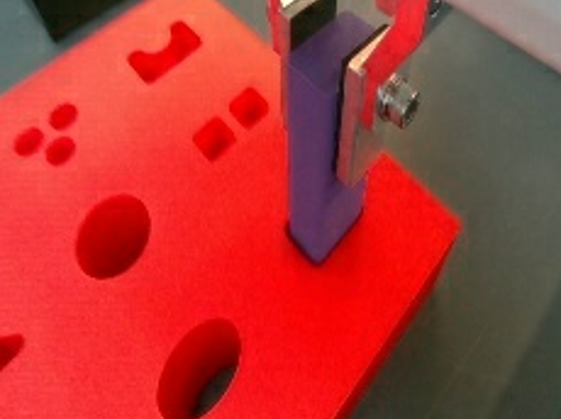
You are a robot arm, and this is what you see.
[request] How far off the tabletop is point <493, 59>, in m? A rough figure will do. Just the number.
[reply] 0.00
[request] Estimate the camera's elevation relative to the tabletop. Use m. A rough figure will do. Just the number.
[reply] 0.21
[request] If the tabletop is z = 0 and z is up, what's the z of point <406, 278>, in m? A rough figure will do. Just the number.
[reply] 0.05
